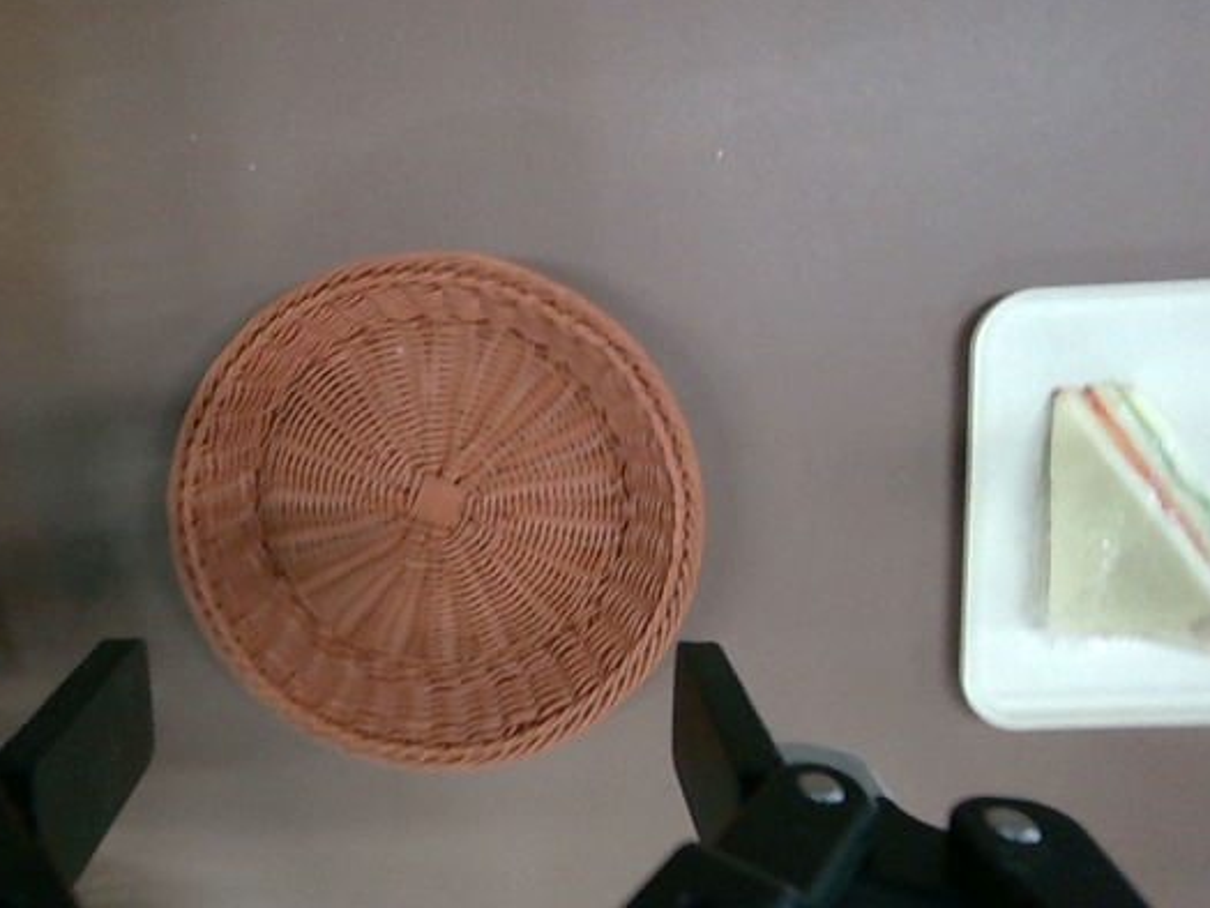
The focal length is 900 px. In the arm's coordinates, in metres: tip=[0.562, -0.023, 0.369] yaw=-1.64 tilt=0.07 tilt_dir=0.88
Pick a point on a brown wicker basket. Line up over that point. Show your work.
Brown wicker basket: pixel (436, 498)
Going straight down, the gripper lands at: (498, 382)
Gap right in the image ≈ -0.036 m
Gap up in the image ≈ -0.069 m
Image right, in the arm's axes = (cos(yaw), sin(yaw)) = (cos(-1.64), sin(-1.64)) = (-0.069, -0.998)
Image up, in the arm's axes = (-sin(yaw), cos(yaw)) = (0.998, -0.069)
Move = gap right × image right + gap up × image up = -0.036 × (-0.069, -0.998) + (-0.069) × (0.998, -0.069) = (-0.066, 0.041) m
Target = tip + move = (0.562, -0.023) + (-0.066, 0.041) = (0.496, 0.018) m
Length of the move = √((-0.066)² + 0.041²) = 0.078 m
Lined up before the move (within 0.02 m)? 0.078 ≥ 0.02, so no
